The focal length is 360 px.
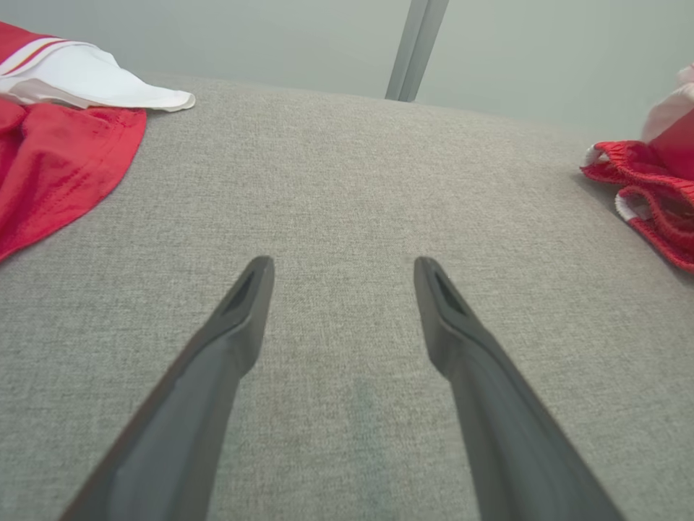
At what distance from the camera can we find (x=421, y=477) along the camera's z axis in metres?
0.13

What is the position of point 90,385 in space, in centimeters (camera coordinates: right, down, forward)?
(-9.0, 4.4, 11.9)

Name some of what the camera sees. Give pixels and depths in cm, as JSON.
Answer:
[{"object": "metal post", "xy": [412, 51], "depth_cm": 65.1}, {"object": "garment", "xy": [687, 210], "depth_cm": 24.6}]

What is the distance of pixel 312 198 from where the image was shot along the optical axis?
0.682 feet

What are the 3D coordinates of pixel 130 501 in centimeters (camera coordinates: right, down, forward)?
(-3.3, 3.7, 5.2)

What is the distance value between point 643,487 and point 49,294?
25.3cm

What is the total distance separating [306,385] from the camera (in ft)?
0.45

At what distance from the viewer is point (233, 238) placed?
0.17 m

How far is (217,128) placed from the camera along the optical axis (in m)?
0.24

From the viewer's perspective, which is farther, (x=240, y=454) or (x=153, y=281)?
(x=153, y=281)

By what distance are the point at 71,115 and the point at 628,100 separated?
1.12m

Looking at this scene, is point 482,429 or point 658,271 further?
point 658,271

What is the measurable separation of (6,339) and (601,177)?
38.1cm

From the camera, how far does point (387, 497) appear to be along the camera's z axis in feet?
0.40

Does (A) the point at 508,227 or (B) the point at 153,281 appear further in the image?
(A) the point at 508,227

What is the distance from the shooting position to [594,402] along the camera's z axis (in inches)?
6.27

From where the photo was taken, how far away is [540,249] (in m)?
0.22

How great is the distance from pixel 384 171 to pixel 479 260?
0.09 m
